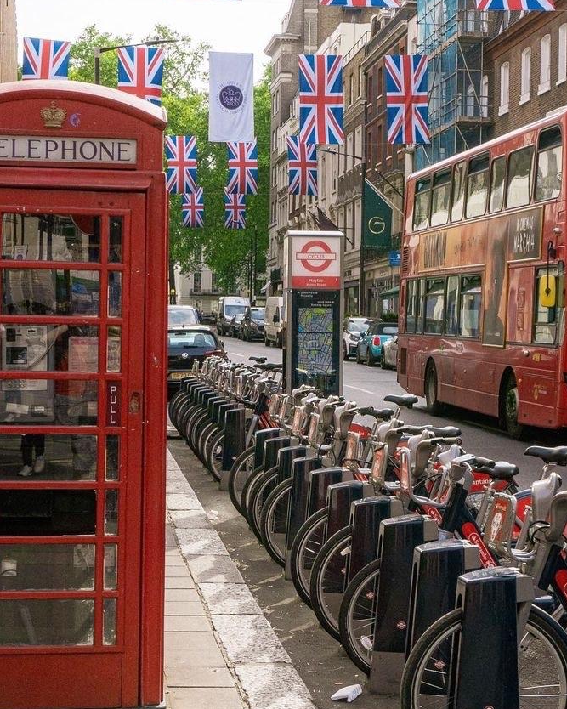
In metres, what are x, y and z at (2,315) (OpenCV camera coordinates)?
(-1.06, -0.15, 5.14)

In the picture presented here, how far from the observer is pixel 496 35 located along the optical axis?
45314 mm

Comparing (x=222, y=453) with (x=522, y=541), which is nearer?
(x=522, y=541)

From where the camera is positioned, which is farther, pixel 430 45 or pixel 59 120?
pixel 430 45

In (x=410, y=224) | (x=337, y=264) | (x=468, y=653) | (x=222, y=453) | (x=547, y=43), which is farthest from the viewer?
(x=547, y=43)

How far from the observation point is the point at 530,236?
17.1m

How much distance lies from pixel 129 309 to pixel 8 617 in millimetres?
1265

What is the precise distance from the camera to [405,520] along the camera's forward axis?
5954 mm

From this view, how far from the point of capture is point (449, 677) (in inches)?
185

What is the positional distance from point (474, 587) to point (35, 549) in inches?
67.5

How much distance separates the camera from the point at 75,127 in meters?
5.21

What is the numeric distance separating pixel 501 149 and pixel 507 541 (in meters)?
13.6

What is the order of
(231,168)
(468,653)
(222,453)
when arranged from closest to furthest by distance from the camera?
(468,653)
(222,453)
(231,168)

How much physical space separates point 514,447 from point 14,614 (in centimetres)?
1243

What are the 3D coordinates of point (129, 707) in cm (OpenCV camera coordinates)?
(-59, 135, 527)

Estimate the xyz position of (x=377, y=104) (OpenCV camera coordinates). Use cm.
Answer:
(447, -1185, 6356)

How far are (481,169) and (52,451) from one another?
15422 mm

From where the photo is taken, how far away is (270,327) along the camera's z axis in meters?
54.8

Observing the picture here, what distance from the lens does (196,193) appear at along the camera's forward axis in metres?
50.8

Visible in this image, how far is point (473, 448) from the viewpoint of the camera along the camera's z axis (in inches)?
656

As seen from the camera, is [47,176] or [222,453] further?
[222,453]

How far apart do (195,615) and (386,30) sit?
189 feet

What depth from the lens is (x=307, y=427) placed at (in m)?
9.68
